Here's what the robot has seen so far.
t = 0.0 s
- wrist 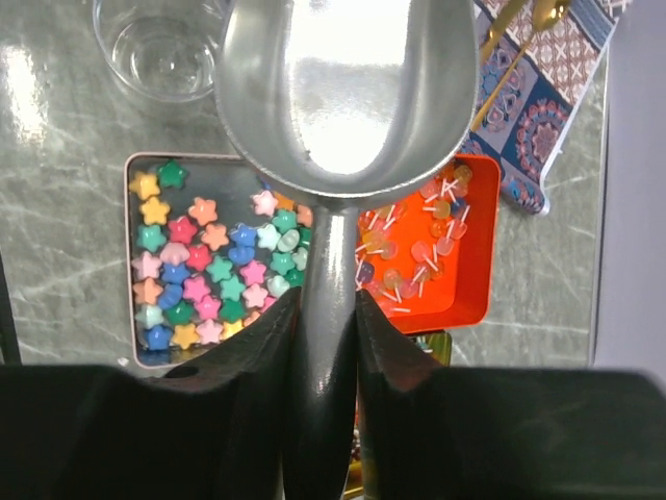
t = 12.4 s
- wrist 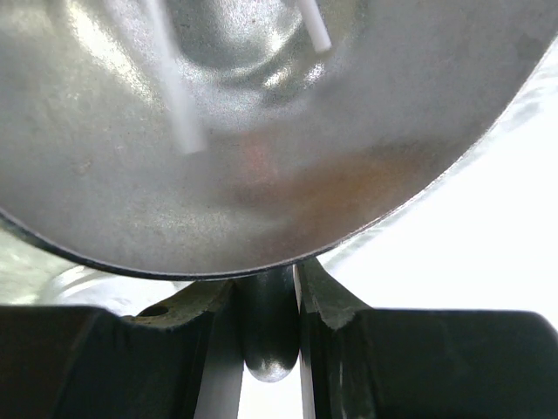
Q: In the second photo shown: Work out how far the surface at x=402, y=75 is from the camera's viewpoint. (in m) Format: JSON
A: {"estimate_m": 0.104}
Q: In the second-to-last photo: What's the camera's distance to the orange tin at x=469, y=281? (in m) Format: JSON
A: {"estimate_m": 0.480}
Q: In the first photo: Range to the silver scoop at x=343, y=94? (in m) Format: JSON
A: {"estimate_m": 0.153}
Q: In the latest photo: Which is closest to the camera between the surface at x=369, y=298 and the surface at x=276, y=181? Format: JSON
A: {"estimate": "surface at x=276, y=181"}
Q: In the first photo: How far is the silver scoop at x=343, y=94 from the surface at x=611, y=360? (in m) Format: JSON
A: {"estimate_m": 0.683}
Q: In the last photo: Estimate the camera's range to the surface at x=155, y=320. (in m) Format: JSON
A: {"estimate_m": 0.067}
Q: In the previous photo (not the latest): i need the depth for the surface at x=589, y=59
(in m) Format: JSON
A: {"estimate_m": 0.541}
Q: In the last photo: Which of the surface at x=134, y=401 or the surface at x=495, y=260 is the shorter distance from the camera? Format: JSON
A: {"estimate": "surface at x=134, y=401"}
